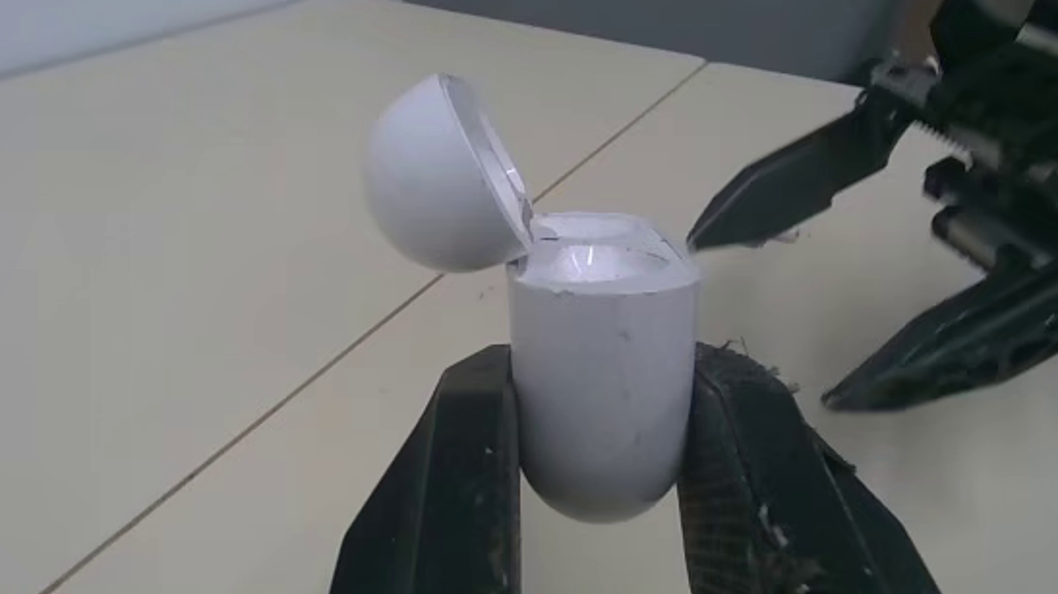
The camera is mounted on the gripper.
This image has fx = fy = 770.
the lid @ (445,190) width (real):
16 mm
